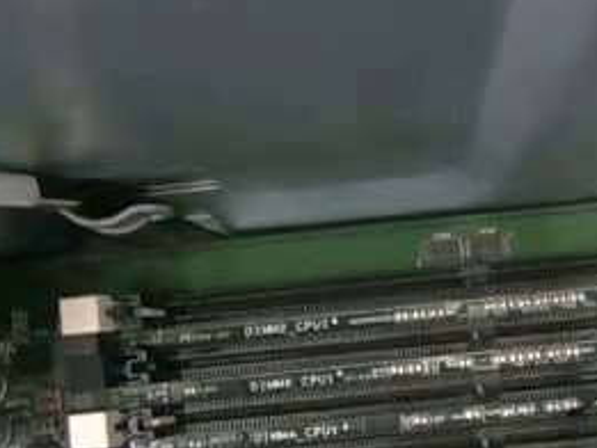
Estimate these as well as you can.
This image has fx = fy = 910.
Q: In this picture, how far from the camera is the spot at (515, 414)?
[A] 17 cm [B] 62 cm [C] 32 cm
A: A
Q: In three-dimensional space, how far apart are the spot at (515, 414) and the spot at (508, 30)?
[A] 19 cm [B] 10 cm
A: B
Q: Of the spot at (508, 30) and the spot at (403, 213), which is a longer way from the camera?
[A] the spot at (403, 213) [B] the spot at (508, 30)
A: A
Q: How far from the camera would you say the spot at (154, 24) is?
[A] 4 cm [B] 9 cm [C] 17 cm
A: B
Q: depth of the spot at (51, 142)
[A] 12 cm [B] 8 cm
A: A
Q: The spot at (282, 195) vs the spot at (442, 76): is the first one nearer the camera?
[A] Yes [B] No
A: B
